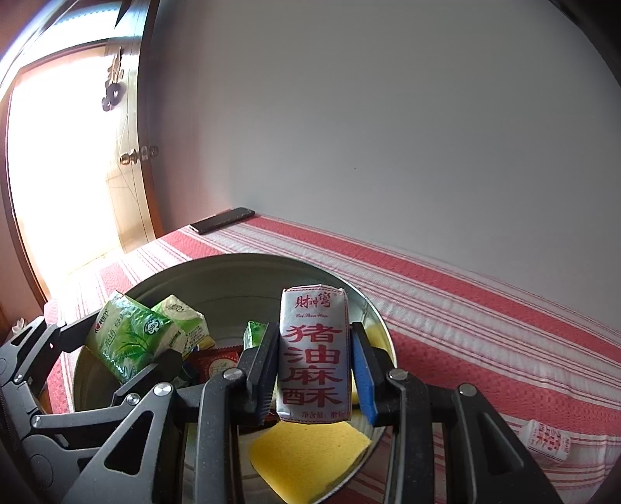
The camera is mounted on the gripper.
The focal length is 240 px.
- How much greater is the camera distance to point column 432, row 187 than to point column 287, row 267? I need it in mm. Answer in JSON.
- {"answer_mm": 102}
- How much greater is the camera distance to point column 263, row 63 than to point column 347, row 462? I need it in mm. Answer in JSON.
- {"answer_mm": 312}
- How much greater is the camera distance to point column 451, row 182 than to point column 491, row 339? I need it in mm. Answer in JSON.
- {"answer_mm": 119}
- Quick one: depth of point column 124, row 262? I need it in mm. Answer in JSON.
- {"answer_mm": 364}
